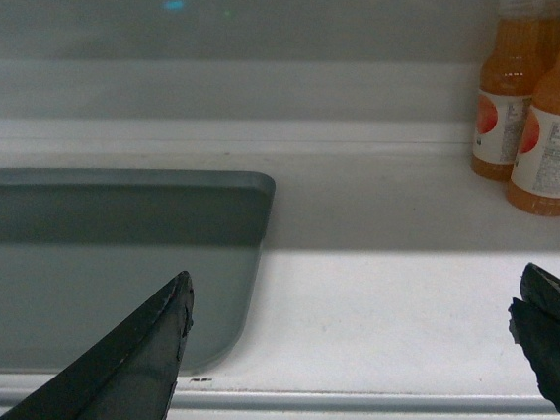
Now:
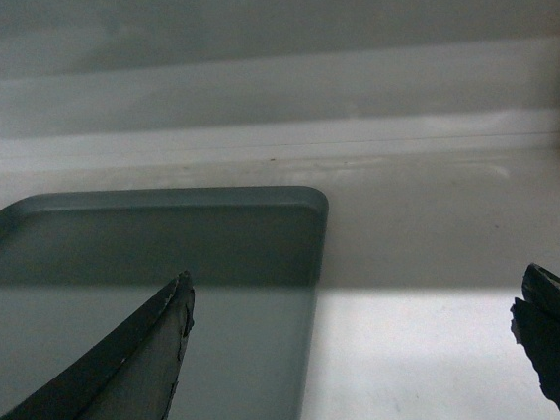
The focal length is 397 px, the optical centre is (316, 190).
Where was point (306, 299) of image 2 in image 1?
[252, 256]
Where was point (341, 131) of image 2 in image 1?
[290, 130]
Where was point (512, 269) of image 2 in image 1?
[424, 238]
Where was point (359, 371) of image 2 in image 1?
[294, 305]
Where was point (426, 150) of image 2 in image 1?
[362, 152]
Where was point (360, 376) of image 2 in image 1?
[294, 308]
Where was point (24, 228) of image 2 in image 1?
out of view
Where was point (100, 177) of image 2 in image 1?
[58, 159]
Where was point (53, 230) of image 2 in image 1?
[12, 200]
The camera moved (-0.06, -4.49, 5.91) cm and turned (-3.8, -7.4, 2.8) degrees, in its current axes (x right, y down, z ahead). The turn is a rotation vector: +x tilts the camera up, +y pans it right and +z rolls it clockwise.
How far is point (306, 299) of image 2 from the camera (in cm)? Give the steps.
In image 1: (252, 256)
Lens distortion: small
Corrected for the turn = (252, 256) rotated by (3.8, 7.4, -2.8) degrees = (307, 230)
Shift in y = 230 − 299 = -69 px
Pixels from centre = 230 − 190 = 40 px
Depth = (focal length × move down − pixels from centre × move ahead) ÷ shift = (397 × (-4.49) − 40 × 5.91) ÷ (-69) = (-1782.53 − 236.4) ÷ (-69) = -2018.93 ÷ (-69) = 29.3 cm
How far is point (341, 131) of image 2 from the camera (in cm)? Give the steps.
In image 1: (290, 130)
Lens distortion: small
Corrected for the turn = (290, 130) rotated by (3.8, 7.4, -2.8) degrees = (338, 103)
Shift in y = 103 − 131 = -28 px
Pixels from centre = 103 − 190 = -87 px
Depth = (focal length × move down − pixels from centre × move ahead) ÷ shift = (397 × (-4.49) − (-87) × 5.91) ÷ (-28) = (-1782.53 − (-514.17)) ÷ (-28) = -1268.36 ÷ (-28) = 45.3 cm
